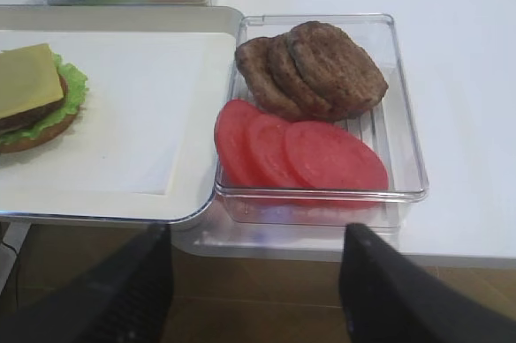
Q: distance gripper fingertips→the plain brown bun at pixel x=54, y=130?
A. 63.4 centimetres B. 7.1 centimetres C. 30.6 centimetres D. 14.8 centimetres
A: C.
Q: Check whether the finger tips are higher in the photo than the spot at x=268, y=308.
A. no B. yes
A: B.
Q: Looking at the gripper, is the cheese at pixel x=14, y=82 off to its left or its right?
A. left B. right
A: A.
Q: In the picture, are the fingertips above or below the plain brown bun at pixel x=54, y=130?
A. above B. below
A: B.
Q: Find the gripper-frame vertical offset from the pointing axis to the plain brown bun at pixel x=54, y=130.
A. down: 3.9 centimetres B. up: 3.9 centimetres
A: A.
